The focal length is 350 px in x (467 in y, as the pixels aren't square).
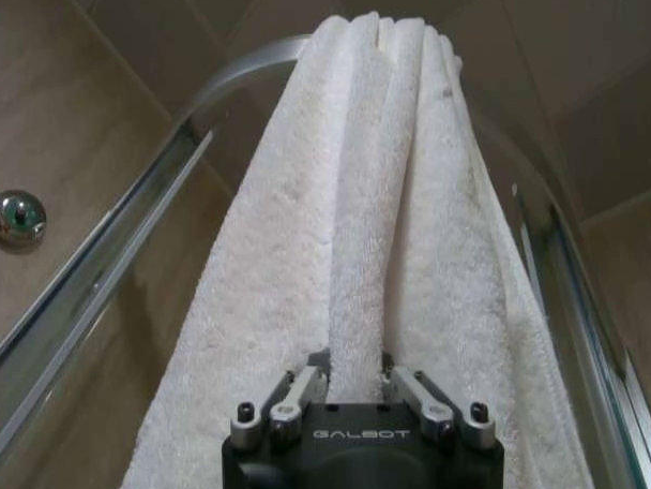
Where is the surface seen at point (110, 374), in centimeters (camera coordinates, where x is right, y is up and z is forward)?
(-48.7, -22.1, 78.9)

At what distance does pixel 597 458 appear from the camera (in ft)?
1.237

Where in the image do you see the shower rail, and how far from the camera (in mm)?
(84,277), 425 mm

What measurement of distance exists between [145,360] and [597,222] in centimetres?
125.0

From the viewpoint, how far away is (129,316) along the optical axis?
2.815 ft

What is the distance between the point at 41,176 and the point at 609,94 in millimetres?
1335

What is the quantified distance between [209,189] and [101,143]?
1.056 ft

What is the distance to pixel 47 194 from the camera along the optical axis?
0.801 metres

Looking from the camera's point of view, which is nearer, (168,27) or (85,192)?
(85,192)

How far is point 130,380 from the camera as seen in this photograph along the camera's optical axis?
81.6cm

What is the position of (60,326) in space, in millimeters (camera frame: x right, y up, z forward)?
(-288, -67, 379)

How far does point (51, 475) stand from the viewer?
2.160 ft

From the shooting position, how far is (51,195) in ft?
2.649

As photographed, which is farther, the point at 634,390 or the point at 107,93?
the point at 107,93

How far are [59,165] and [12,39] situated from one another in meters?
0.254

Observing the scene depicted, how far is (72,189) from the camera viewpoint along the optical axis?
0.844 meters

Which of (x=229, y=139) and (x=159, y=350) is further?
(x=229, y=139)

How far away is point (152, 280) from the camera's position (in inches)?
36.70
